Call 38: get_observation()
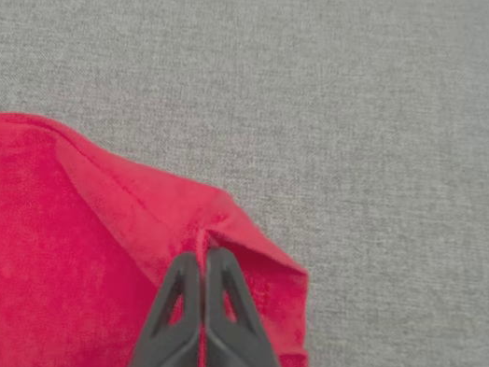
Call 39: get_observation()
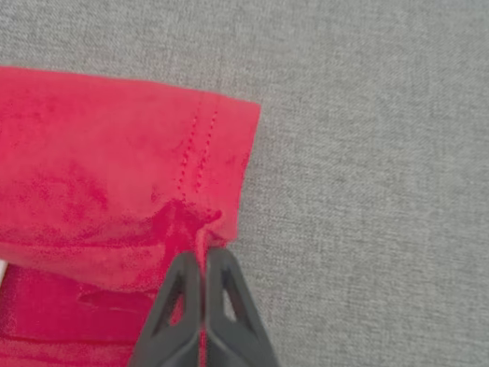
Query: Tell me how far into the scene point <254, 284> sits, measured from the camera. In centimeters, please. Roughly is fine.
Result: 14 cm
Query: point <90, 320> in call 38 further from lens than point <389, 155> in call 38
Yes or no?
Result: No
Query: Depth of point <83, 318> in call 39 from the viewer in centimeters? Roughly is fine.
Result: 12 cm
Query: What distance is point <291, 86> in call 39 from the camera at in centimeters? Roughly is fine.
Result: 16 cm
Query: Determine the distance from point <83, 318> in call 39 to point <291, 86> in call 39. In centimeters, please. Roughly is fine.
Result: 10 cm
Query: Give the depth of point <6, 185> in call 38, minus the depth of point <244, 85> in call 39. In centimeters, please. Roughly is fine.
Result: -2 cm
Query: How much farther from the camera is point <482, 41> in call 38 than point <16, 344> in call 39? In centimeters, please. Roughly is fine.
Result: 8 cm
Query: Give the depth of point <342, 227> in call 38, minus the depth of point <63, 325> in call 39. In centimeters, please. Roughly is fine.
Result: 3 cm
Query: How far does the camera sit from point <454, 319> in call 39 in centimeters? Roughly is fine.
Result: 15 cm
